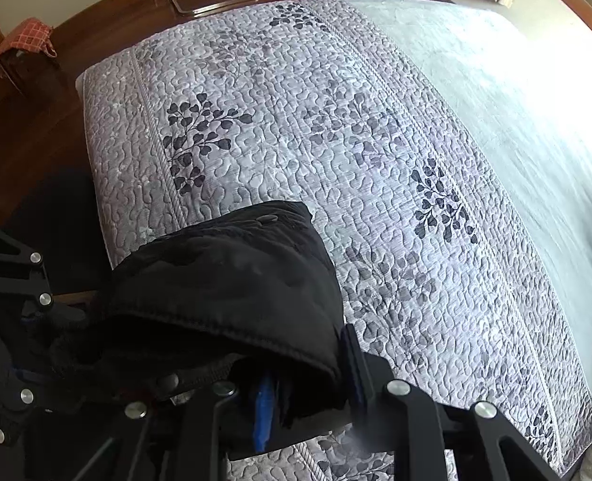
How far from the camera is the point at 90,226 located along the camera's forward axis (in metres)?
0.45

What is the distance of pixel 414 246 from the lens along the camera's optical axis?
0.47 meters

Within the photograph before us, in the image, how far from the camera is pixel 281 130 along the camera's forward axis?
0.49m

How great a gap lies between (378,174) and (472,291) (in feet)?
0.91

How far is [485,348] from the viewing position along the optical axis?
42.7 cm

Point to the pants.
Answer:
(233, 284)

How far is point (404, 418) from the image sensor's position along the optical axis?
6.2 cm

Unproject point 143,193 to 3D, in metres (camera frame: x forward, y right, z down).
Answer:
(0.439, -0.258, -0.082)

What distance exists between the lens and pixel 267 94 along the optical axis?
51.2cm

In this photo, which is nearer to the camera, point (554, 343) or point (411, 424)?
point (411, 424)

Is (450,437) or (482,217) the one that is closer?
(450,437)

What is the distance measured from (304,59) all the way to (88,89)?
52.1 centimetres

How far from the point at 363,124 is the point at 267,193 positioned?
242mm

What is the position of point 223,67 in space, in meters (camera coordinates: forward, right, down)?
(0.522, -0.156, -0.366)

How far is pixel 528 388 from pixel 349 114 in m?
0.69

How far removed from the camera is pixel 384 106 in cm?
54.8

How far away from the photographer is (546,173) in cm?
59.3
